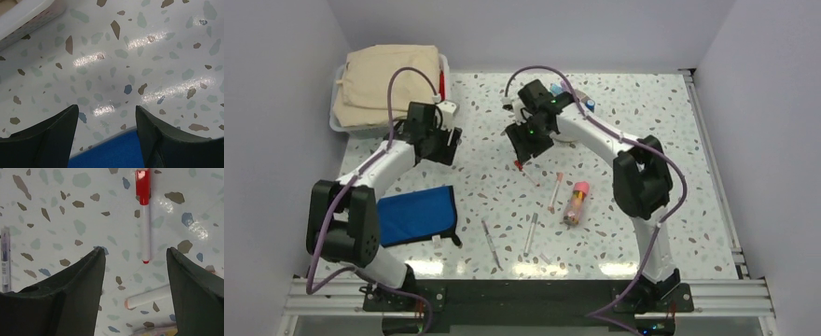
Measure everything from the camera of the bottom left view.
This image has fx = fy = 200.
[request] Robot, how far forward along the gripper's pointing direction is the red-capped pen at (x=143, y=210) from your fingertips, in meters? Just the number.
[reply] 0.06
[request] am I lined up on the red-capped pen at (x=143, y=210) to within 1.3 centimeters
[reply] no
